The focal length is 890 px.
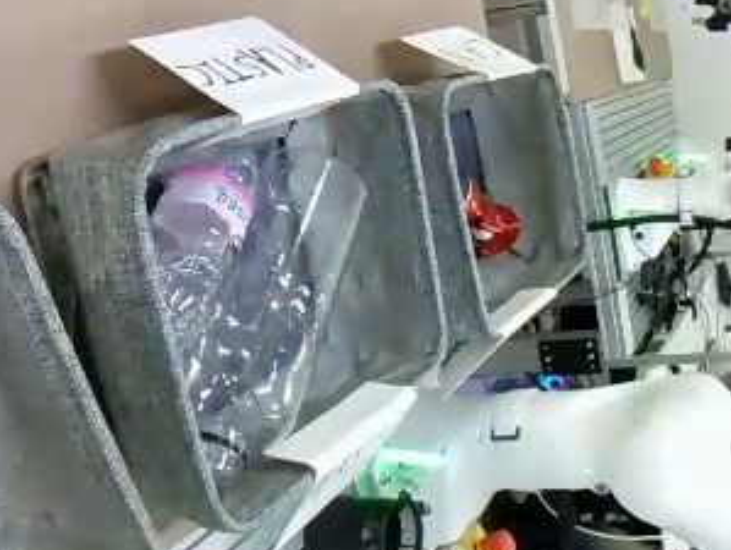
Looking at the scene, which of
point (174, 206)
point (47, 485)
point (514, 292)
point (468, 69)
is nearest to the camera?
point (47, 485)

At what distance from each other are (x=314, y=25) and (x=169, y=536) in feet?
1.411

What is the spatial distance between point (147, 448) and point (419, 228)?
29.5 cm

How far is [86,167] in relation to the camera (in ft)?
1.457

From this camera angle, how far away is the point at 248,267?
63.0cm

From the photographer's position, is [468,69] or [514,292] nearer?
[468,69]

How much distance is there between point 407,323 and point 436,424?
0.311 metres

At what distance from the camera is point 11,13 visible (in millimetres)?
469

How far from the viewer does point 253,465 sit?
549 millimetres

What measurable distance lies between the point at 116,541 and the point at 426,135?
1.402 ft

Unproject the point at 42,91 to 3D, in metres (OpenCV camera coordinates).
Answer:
(-0.187, -0.109, 0.488)

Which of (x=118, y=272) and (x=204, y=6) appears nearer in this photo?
(x=118, y=272)

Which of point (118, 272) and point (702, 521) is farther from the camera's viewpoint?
point (702, 521)

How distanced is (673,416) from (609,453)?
87 mm

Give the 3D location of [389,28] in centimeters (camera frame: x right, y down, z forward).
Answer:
(2.2, -24.0, 83.9)

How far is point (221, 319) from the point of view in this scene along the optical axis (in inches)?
23.59

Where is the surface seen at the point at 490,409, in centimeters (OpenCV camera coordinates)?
(13.7, 14.7, 96.2)

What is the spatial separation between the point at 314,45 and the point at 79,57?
10.05 inches

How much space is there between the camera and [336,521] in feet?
2.957

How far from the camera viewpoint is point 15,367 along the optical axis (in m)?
0.392

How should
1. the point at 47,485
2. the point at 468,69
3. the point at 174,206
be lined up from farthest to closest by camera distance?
the point at 468,69 > the point at 174,206 > the point at 47,485

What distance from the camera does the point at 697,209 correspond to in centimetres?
201.8

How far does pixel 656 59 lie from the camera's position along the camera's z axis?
8.150 ft
